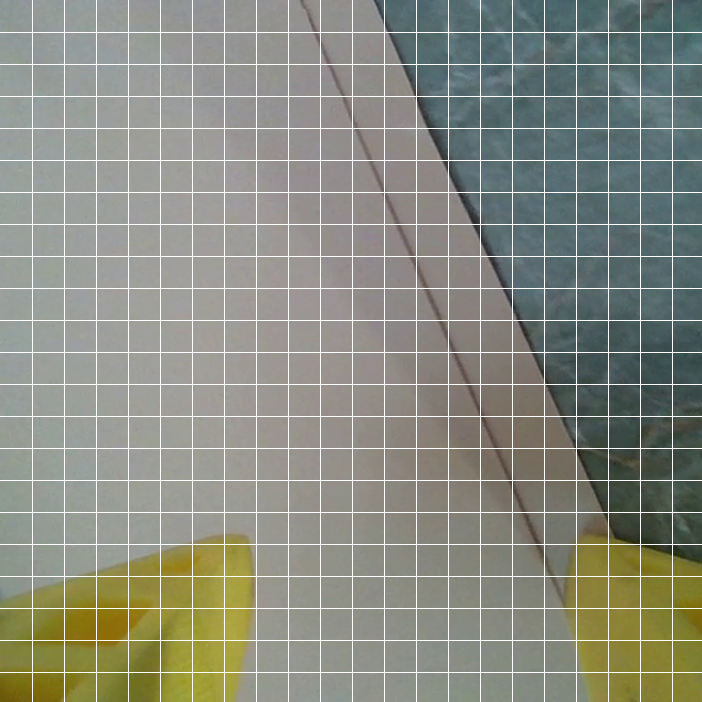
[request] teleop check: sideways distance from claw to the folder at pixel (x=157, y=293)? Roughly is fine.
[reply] Approximately 63 mm to the left.
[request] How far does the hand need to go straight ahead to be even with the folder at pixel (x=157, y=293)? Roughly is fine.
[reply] 64 mm along the approach axis.
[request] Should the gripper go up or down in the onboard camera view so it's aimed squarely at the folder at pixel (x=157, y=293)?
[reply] Up, in the image.
